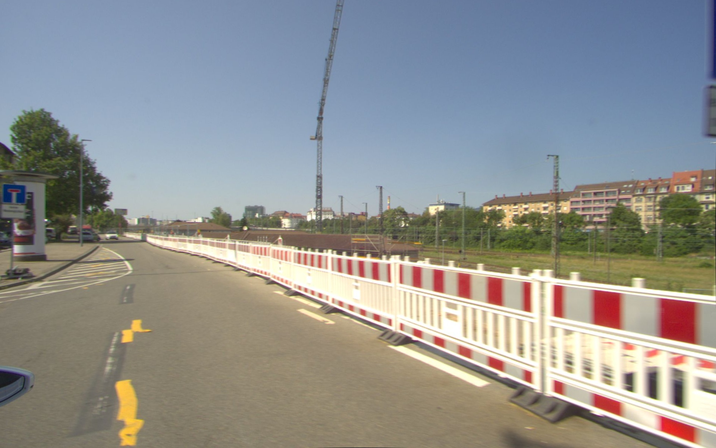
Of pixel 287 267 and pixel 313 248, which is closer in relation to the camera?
pixel 287 267

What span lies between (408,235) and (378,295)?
38529mm

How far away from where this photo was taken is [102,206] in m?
55.0

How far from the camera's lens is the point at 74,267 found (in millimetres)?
16255

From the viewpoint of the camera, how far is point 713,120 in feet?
7.54

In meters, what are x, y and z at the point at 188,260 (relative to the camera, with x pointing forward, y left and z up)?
(19.31, 8.96, -1.49)

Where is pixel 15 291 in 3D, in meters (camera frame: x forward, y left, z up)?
(9.73, 9.12, -1.56)

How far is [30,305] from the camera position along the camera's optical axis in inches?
308

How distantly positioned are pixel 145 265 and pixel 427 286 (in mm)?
16245

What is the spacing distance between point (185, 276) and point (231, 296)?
4.94 m

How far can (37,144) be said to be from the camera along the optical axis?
156 ft

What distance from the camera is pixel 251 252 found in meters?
12.5

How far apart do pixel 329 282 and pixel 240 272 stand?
7.63 meters

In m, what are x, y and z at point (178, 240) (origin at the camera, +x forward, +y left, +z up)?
(27.08, 13.30, -0.66)

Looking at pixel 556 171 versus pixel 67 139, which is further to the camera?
pixel 67 139

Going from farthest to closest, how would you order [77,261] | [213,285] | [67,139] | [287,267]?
[67,139]
[77,261]
[213,285]
[287,267]

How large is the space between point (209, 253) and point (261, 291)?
40.2 feet

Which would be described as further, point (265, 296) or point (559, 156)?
point (559, 156)

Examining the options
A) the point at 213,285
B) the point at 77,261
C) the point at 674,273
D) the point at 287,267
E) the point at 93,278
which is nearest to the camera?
the point at 287,267

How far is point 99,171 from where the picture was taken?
57.2 meters

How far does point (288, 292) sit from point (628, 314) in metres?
26.1

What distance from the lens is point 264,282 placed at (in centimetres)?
1084

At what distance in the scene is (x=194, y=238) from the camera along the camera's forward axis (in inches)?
921
